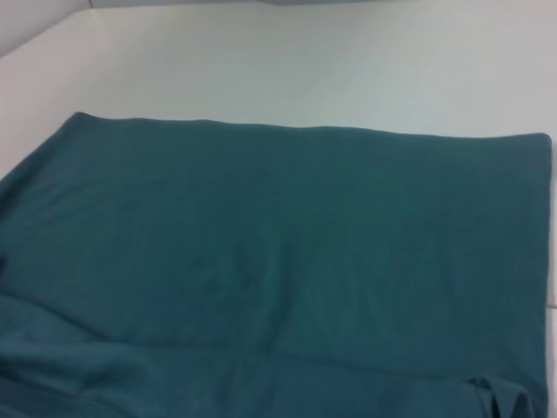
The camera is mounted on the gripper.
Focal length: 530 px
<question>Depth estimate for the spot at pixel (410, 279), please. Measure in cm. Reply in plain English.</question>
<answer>The camera sees the spot at pixel (410, 279) at a depth of 36.7 centimetres.</answer>
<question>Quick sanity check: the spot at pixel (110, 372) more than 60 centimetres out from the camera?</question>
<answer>No</answer>
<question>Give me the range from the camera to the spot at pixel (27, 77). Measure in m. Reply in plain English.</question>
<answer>From the lens, the spot at pixel (27, 77) is about 0.799 metres away.</answer>
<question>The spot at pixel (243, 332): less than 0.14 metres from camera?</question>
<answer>No</answer>
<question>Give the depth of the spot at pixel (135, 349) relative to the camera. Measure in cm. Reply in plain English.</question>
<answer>The spot at pixel (135, 349) is at a depth of 35.8 centimetres.</answer>
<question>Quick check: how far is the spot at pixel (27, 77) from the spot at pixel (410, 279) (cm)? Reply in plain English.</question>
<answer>The straight-line distance between the spot at pixel (27, 77) and the spot at pixel (410, 279) is 68.6 centimetres.</answer>
